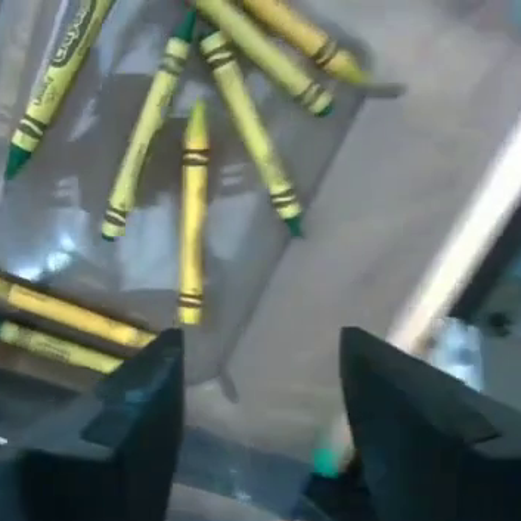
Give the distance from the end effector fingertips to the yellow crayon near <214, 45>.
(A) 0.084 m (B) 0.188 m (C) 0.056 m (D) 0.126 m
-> D
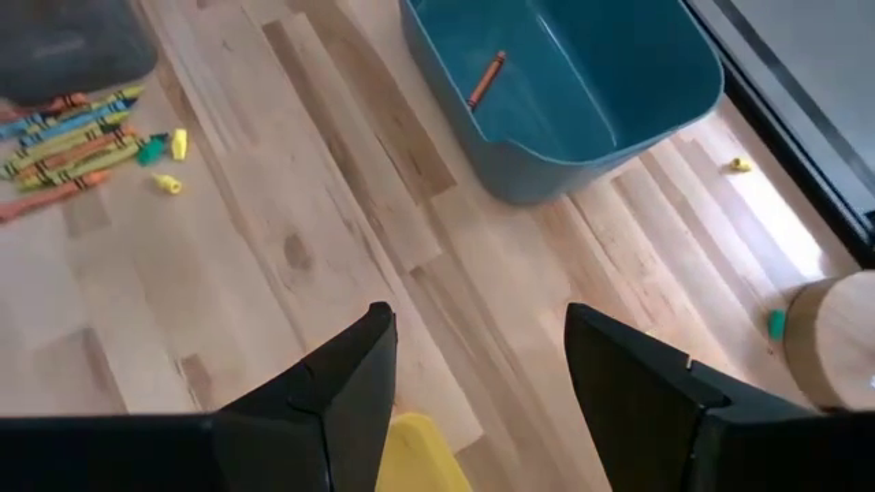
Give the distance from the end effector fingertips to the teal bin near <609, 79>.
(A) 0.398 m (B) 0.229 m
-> A
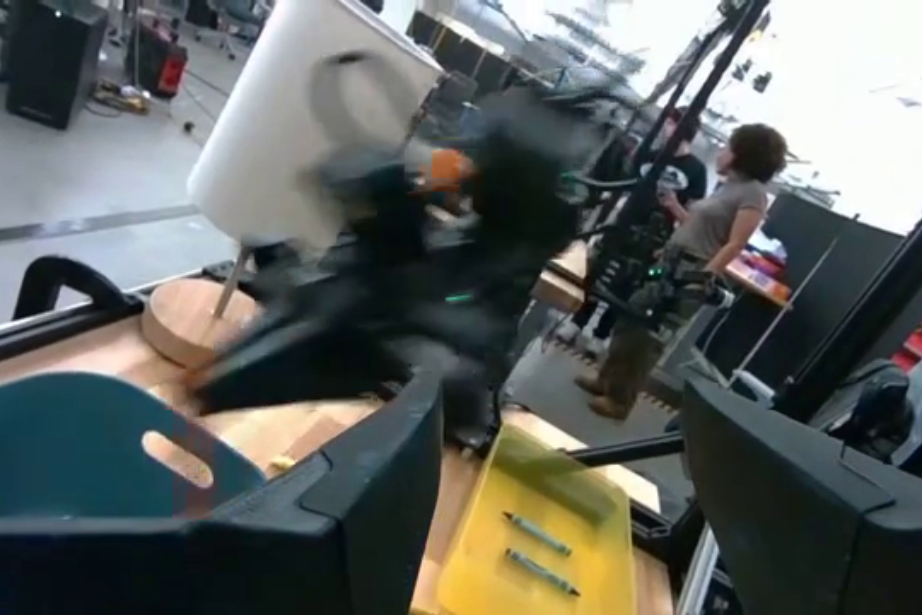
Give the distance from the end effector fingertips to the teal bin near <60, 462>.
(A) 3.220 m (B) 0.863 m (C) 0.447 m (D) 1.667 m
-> C
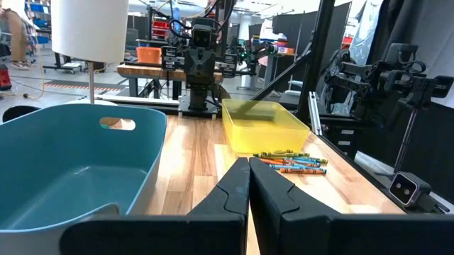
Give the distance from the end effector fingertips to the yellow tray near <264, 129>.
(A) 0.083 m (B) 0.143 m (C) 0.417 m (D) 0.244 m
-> C
